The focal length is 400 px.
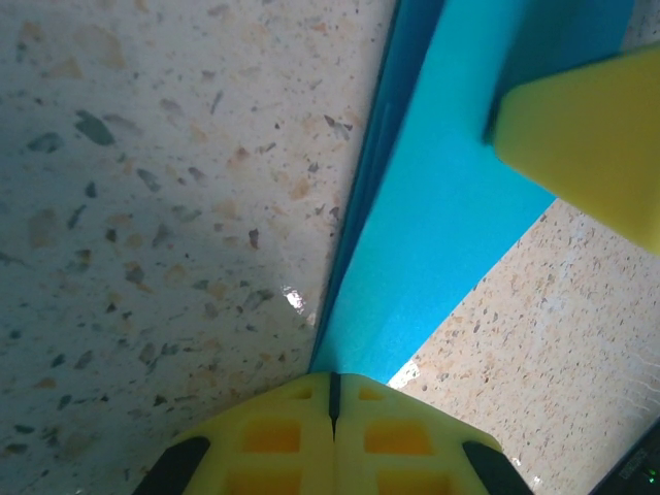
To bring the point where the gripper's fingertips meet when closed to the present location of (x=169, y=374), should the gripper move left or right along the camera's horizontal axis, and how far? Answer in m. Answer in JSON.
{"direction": "left", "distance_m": 0.029}

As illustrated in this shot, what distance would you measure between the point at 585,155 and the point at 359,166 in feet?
0.134

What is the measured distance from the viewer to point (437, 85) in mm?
85

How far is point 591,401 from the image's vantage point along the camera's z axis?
227 millimetres

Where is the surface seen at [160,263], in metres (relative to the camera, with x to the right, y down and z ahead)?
(-0.027, 0.003, 0.063)

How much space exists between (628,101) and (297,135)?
2.15 inches

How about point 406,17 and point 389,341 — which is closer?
point 406,17

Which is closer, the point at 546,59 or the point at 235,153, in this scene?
the point at 235,153

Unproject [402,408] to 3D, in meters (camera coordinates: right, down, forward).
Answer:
(0.013, 0.029, 0.073)

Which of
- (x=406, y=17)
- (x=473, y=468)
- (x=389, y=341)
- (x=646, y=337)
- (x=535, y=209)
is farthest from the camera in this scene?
(x=646, y=337)

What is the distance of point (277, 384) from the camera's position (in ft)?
0.279

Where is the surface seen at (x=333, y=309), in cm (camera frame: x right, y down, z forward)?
(0.1, 1.4, 8.6)

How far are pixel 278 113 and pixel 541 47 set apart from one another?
77 millimetres

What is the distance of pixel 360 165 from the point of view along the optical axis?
81mm

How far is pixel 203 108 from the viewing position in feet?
0.199

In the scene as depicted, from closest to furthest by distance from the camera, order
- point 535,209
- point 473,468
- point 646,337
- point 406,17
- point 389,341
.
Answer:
point 473,468, point 406,17, point 389,341, point 535,209, point 646,337

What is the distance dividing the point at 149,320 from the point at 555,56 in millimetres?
118

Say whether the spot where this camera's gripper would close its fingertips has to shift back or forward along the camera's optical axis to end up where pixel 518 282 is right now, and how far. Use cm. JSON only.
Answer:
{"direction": "forward", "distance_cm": 4.1}

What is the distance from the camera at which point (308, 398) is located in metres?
0.078

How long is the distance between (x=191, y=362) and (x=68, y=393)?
1.9 cm

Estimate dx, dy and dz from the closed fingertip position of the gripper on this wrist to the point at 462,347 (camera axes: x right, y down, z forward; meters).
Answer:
(0.040, -0.003, 0.032)

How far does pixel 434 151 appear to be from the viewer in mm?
90

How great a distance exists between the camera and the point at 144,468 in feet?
0.237

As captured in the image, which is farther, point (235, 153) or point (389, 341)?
point (389, 341)

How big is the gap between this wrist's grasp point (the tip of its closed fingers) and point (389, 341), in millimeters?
19

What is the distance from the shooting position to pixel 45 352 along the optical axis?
0.057 metres

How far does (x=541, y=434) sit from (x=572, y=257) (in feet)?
0.314
